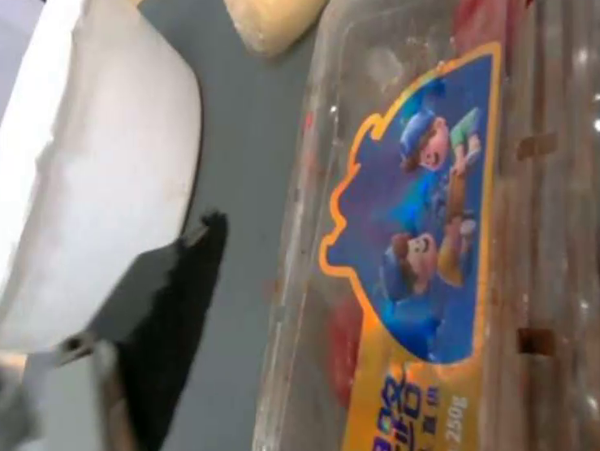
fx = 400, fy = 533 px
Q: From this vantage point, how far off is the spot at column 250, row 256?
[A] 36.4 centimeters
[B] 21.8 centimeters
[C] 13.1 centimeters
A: [B] 21.8 centimeters
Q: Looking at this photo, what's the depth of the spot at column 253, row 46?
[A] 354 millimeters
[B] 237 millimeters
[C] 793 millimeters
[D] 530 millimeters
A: [B] 237 millimeters
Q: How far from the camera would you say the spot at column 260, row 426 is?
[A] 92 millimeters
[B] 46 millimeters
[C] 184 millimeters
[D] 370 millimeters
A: [C] 184 millimeters
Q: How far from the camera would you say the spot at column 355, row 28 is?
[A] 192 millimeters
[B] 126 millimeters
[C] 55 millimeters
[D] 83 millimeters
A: [A] 192 millimeters
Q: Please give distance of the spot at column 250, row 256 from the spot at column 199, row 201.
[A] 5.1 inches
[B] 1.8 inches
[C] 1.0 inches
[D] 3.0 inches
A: [D] 3.0 inches
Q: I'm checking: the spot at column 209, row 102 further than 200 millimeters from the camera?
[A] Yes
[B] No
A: [A] Yes
